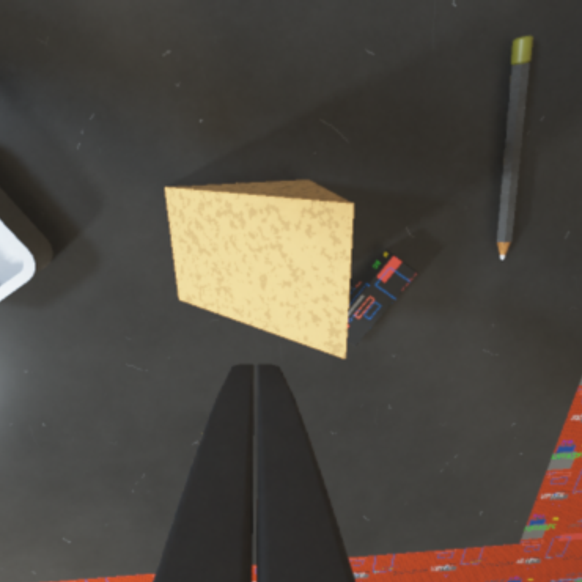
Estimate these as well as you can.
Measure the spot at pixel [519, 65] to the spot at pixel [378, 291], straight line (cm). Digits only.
14.7

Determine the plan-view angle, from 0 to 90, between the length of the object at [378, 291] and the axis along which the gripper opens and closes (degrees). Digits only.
56

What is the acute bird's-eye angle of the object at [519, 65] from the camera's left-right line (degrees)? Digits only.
83

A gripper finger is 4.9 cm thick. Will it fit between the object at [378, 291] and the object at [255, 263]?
no

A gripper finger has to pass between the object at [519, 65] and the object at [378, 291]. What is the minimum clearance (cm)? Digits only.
5.8

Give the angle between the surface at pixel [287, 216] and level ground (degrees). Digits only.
46

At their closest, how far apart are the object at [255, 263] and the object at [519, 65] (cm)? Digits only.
12.1

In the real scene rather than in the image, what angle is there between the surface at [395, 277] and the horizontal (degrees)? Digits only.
0

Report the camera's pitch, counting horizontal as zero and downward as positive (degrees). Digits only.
67

